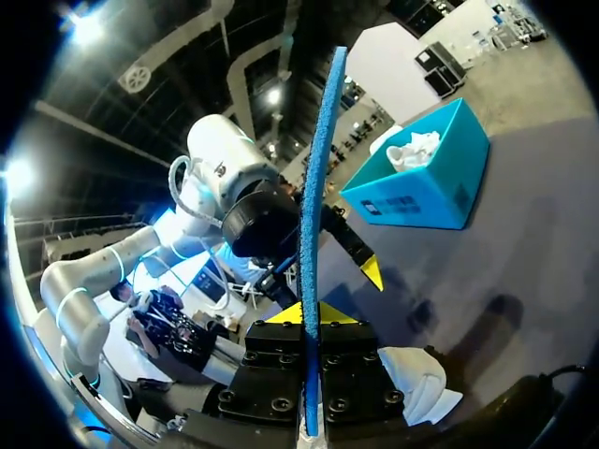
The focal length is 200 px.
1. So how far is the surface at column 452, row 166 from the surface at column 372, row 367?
Around 339 millimetres, point to point.
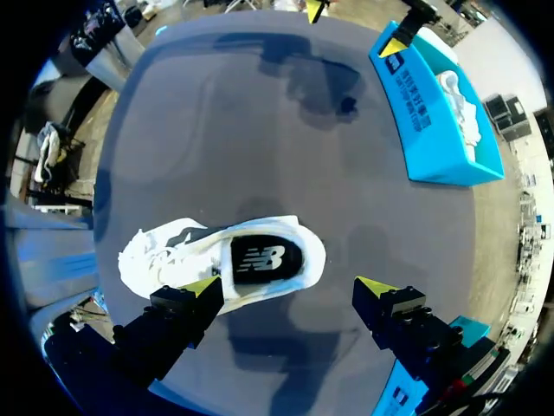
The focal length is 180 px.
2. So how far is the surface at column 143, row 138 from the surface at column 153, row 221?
Around 159 millimetres, point to point.
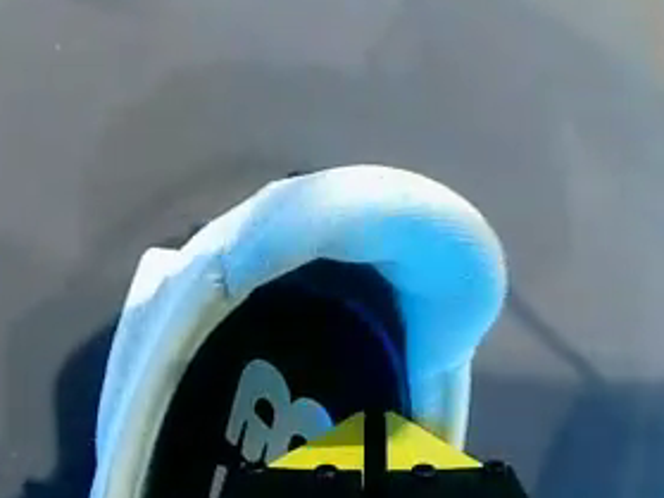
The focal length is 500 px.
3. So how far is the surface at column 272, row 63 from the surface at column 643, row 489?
Around 316 millimetres, point to point.
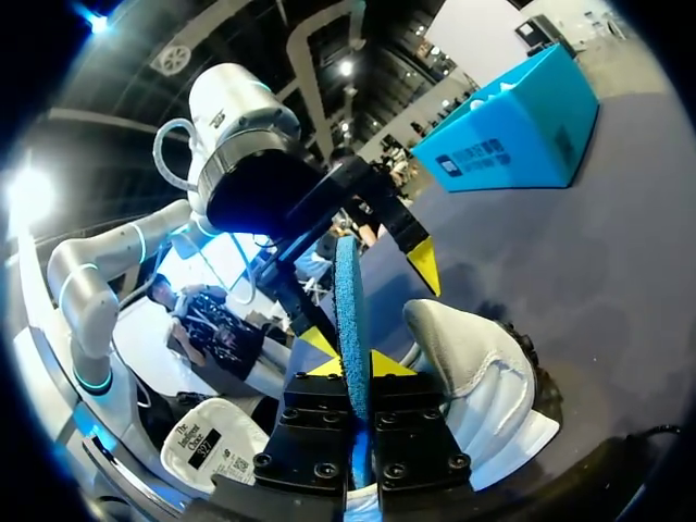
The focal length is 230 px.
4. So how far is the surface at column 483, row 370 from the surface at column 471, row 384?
Around 7 millimetres, point to point.
